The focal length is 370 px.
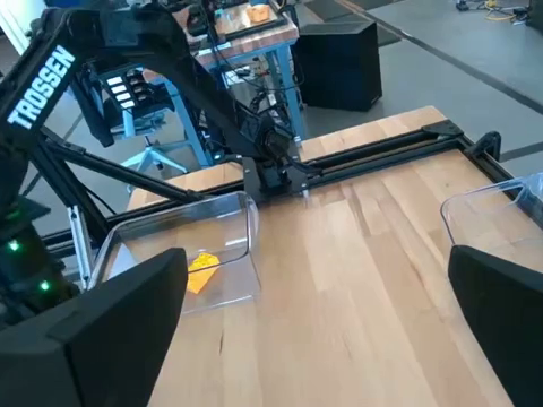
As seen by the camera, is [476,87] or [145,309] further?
[476,87]

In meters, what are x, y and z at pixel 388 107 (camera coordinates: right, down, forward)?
(0.853, -0.695, 2.600)

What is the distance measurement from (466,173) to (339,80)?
212.0cm

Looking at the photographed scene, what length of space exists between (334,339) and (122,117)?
6.124ft

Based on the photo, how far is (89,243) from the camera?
0.692 metres

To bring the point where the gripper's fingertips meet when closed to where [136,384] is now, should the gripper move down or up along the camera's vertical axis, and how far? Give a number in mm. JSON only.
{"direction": "down", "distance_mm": 21}

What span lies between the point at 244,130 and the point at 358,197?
238 millimetres

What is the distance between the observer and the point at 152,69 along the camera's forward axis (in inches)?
17.81

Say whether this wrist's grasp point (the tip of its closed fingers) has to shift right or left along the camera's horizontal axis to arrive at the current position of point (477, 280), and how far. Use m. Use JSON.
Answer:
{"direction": "right", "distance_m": 0.037}

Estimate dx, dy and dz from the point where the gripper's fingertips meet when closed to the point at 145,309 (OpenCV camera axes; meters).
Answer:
(-0.043, 0.005, -0.029)

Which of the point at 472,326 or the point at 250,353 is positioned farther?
the point at 250,353

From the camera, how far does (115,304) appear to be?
0.069 m

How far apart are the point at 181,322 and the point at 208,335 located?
55mm

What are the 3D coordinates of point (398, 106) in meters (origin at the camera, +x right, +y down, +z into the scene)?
(0.921, -0.699, 2.579)

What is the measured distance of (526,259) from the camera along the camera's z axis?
47.4cm

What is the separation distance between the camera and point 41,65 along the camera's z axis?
0.352 meters

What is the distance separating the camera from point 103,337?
0.215 feet

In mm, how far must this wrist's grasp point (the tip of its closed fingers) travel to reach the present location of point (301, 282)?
450

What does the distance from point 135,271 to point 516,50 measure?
364.3 centimetres

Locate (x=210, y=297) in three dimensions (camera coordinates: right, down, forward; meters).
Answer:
(-0.090, 0.141, 0.552)

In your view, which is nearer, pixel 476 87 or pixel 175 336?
pixel 175 336

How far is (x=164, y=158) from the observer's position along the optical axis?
2.490 metres

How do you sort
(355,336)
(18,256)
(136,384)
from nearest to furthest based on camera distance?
(136,384) → (18,256) → (355,336)

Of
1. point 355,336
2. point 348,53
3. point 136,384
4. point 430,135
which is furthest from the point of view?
point 348,53

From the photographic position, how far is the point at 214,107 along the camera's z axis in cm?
53.8

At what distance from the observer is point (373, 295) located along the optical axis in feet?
1.629

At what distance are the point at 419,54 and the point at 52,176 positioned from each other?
333.7 centimetres
